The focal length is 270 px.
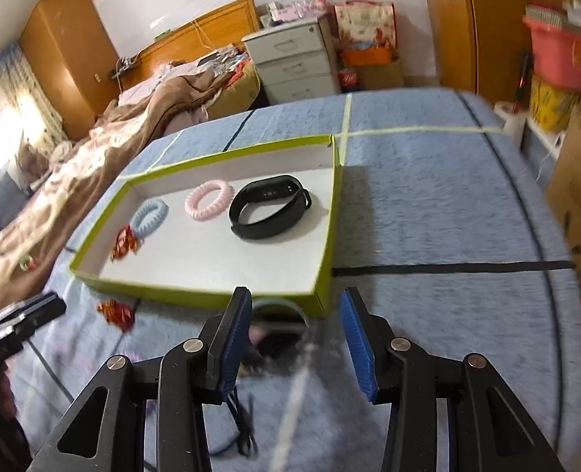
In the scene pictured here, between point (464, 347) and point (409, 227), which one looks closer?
point (464, 347)

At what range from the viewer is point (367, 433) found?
0.324ft

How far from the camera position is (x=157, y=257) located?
0.740ft

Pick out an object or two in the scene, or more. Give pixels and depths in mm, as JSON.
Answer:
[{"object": "box wall", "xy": [210, 297], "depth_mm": 149}]

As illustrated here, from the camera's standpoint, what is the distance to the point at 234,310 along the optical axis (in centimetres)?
9.6

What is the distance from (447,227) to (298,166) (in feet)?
0.468

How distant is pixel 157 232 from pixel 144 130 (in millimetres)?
726

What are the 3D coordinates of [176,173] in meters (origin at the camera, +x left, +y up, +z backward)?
(0.132, 0.072, -0.280)

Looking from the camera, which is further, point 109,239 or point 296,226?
point 109,239

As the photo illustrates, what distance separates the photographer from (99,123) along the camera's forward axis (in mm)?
1528

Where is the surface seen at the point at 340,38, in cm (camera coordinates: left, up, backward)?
(-27.9, 111.1, -117.4)

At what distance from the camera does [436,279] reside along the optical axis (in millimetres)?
139

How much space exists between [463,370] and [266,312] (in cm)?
10.5

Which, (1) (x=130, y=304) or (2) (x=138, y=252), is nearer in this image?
(1) (x=130, y=304)

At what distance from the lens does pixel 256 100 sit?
4.197ft

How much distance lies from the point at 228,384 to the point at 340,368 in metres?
0.076

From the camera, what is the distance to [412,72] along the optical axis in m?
1.324

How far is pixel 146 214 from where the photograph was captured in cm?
28.2
